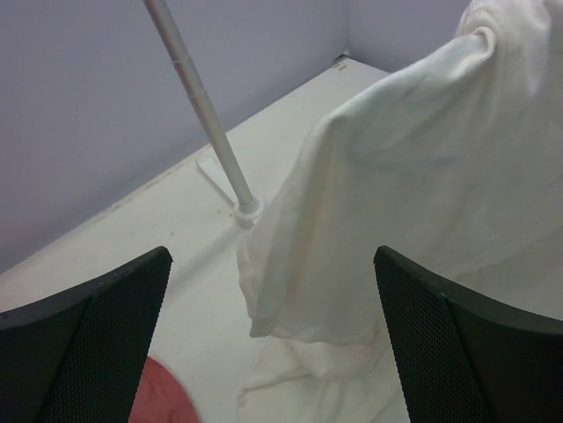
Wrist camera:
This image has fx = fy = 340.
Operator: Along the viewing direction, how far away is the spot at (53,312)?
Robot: The camera is 7.8cm from the spot at (53,312).
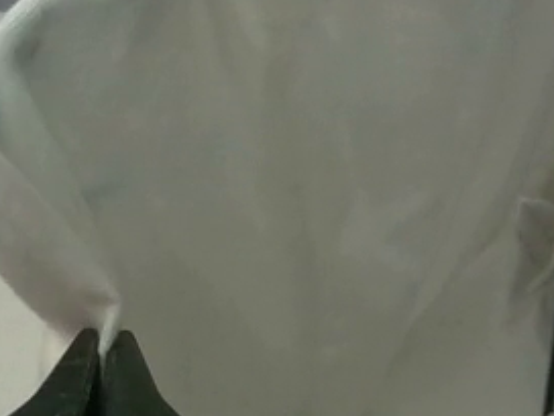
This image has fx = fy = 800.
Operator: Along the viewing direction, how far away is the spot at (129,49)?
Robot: The camera is 11.7cm from the spot at (129,49).
